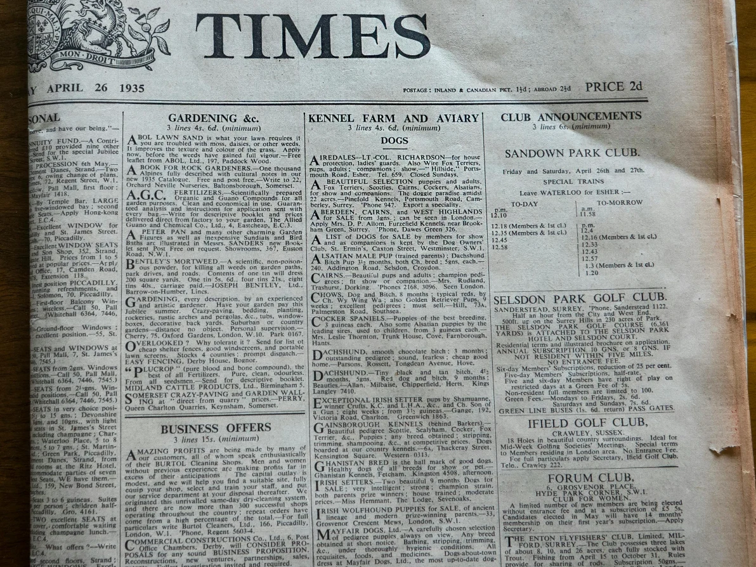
How far is the royal coat of arms emblem from me, looking through this camera in centimeters? Answer in JSON.
=> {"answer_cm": 37.8}
Checking: how far is pixel (290, 383) from my camera right now in centimeters? Answer in JSON.
=> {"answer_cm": 37.3}
Quick one: depth of pixel (333, 303) in centimeters? Answer in JSON.
=> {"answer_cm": 37.6}
How far from the camera would you say pixel (398, 359) is in centimeters? Answer in JSON.
=> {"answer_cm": 37.6}
